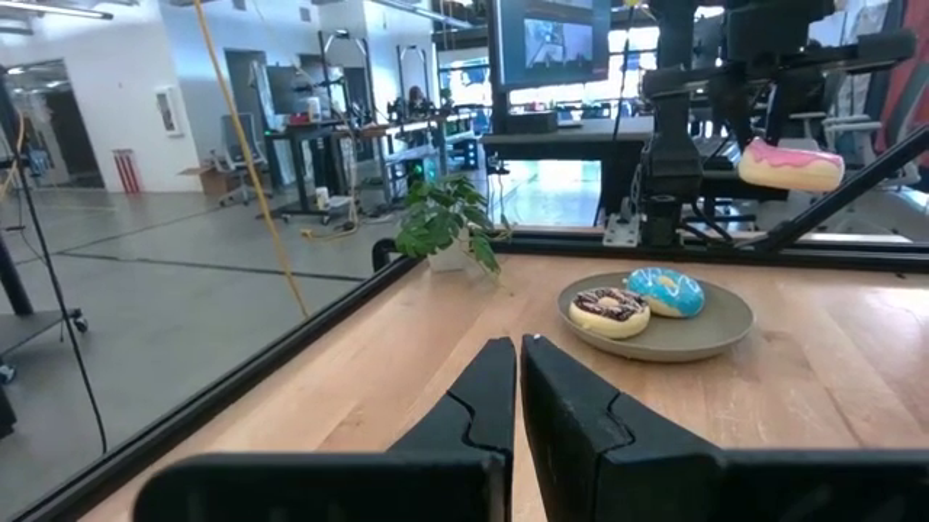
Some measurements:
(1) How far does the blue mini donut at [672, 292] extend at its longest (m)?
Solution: 0.078
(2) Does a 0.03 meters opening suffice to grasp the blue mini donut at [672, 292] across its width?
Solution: No
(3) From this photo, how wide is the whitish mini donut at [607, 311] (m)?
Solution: 0.076
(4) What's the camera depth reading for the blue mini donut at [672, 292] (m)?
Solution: 0.497
